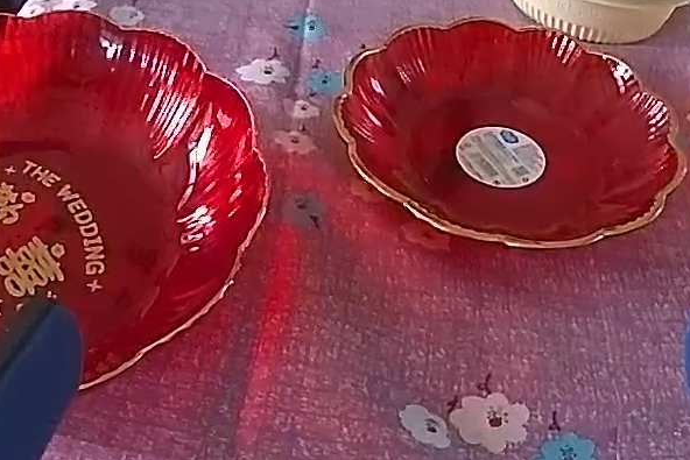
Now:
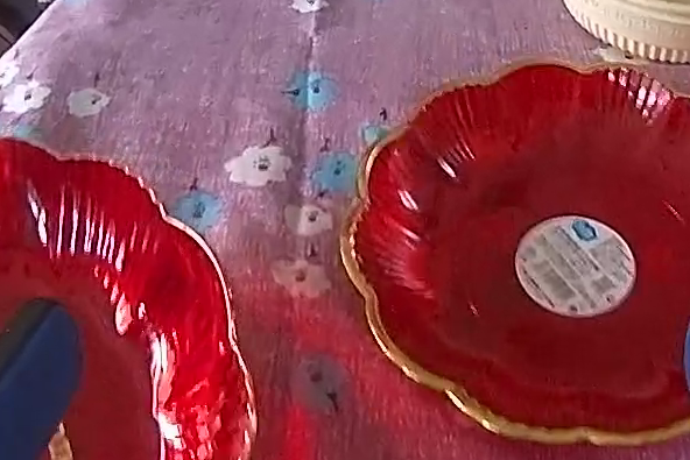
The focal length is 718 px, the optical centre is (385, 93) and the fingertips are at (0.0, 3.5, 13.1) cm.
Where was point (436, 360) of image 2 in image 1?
[397, 189]
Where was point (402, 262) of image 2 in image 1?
[372, 132]
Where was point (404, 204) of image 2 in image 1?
[376, 94]
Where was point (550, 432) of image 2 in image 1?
[478, 233]
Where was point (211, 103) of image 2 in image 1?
[228, 28]
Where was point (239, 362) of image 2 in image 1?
[260, 166]
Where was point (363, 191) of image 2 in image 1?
[345, 86]
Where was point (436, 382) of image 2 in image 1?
[398, 196]
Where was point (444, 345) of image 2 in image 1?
[402, 184]
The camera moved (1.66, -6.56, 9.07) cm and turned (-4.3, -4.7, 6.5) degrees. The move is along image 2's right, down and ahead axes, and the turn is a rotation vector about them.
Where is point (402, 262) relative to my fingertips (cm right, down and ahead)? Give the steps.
In image 1: (372, 132)
Lens distortion: small
Without the rotation = (372, 132) rotated by (4.3, 4.7, -6.5) degrees = (432, 76)
Parallax in y = 76 - 262 = -186 px
Pixels from centre = 76 - 93 = -17 px
Depth = (focal length × move down - pixels from centre × move ahead) / parallax = (718 × (-6.56) - (-17) × 9.07) / (-186) = (-4710.08 - (-154.19)) / (-186) = -4555.89 / (-186) = 24.5 cm
Right of the camera = (x - centre x) × depth / focal length = (402 - 385) × 24.5 / 718 = 0.6 cm
Down from the camera = (y - centre y) × depth / focal length = (262 - 93) × 24.5 / 718 = 5.8 cm
Offset = (right, down, depth) - fingertips = (0.6, 5.8, 24.5) - (0.0, 3.5, 13.1) = (0.6, 2.3, 11.4) cm
Between the fingers? no
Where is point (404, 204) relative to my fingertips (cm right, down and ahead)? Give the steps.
In image 1: (376, 94)
Lens distortion: small
Without the rotation = (376, 94) rotated by (4.3, 4.7, -6.5) degrees = (432, 38)
Parallax in y = 38 - 204 = -166 px
Pixels from centre = 38 - 93 = -55 px
Depth = (focal length × move down - pixels from centre × move ahead) / parallax = (718 × (-6.56) - (-55) × 9.07) / (-166) = (-4710.08 - (-498.85)) / (-166) = -4211.23 / (-166) = 25.4 cm
Right of the camera = (x - centre x) × depth / focal length = (404 - 385) × 25.4 / 718 = 0.7 cm
Down from the camera = (y - centre y) × depth / focal length = (204 - 93) × 25.4 / 718 = 3.9 cm
Offset = (right, down, depth) - fingertips = (0.7, 3.9, 25.4) - (0.0, 3.5, 13.1) = (0.7, 0.4, 12.3) cm
Between the fingers? no
